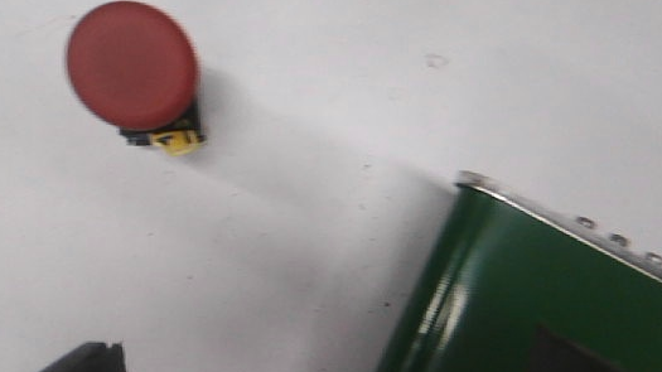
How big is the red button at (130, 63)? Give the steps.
Real size ≈ 3.9 cm
Opposite edges: (84, 17), (180, 113)
Size in the image = √((180 − 84)² + (113 − 17)²) = 136 px
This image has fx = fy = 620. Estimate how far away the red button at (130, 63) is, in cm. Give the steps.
Depth = focal length × real size / size in the image = 620 × 3.9 / 136 = 17.8 cm
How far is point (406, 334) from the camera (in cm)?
21.0
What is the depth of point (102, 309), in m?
0.260
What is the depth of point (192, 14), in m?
0.259
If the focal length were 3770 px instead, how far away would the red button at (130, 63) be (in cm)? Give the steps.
Depth = focal length × real size / size in the image = 3770 × 3.9 / 136 = 108.1 cm
